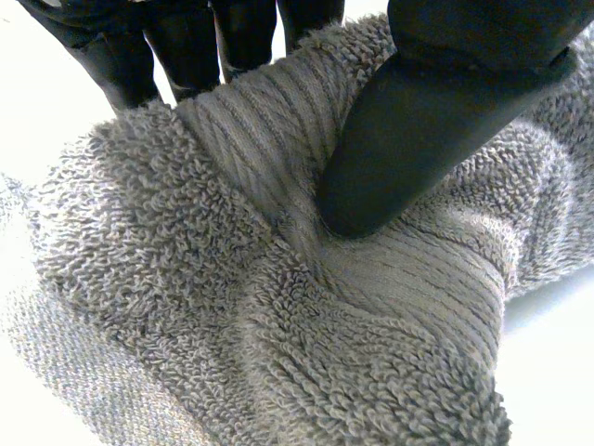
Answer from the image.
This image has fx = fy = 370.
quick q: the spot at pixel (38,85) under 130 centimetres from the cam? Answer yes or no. yes
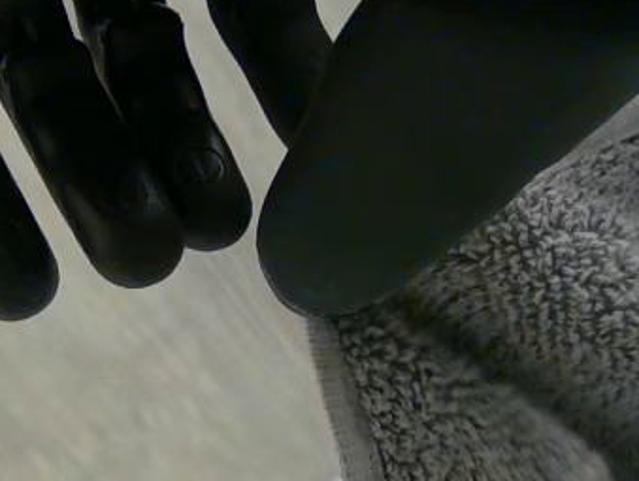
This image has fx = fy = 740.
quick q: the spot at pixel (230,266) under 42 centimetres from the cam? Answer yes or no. no
